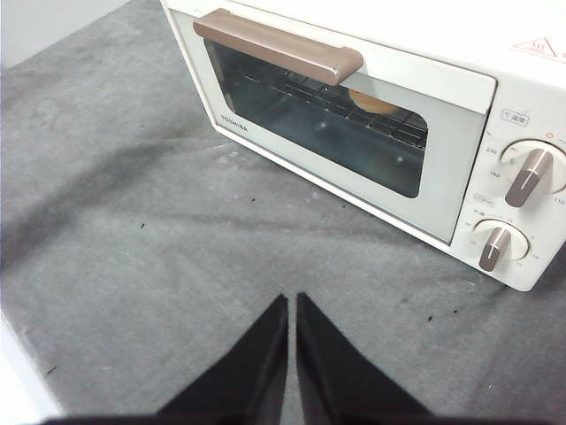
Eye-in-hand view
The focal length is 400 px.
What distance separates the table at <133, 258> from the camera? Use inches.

16.3

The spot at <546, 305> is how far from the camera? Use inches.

12.9

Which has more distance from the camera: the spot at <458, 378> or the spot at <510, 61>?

spot at <458, 378>

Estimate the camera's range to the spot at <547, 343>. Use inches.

12.2

